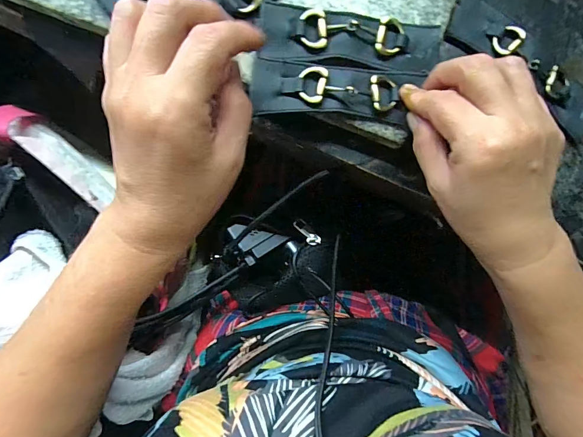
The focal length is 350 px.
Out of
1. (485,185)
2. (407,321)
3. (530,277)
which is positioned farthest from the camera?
(407,321)

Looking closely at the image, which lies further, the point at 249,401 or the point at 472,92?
the point at 249,401

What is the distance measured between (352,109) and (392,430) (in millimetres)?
212

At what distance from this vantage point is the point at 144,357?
357mm

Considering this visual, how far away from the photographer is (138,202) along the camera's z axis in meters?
0.19

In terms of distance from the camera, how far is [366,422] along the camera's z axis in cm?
22.8

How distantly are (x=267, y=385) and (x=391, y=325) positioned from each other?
137 mm

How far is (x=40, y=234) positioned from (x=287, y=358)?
0.24 m

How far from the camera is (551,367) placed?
23.6 cm

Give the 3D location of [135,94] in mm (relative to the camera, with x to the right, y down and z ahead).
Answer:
(-72, -57, 167)

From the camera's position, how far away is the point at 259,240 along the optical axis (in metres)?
0.38

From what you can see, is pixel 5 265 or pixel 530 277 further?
pixel 5 265

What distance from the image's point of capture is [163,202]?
0.611 ft

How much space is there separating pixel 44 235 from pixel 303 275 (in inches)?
9.26

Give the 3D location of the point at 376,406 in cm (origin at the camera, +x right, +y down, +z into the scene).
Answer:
(6.0, 13.1, 24.0)

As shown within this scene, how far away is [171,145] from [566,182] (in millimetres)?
301

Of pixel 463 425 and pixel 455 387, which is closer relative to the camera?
pixel 463 425

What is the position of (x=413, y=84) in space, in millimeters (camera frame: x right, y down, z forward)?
(86, -94, 244)

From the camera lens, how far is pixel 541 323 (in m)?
0.23

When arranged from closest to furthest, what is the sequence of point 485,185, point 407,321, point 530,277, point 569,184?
point 485,185 < point 530,277 < point 569,184 < point 407,321

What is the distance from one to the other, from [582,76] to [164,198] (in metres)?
0.33

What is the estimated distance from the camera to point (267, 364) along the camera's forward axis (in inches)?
11.58

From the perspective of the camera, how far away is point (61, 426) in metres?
0.23
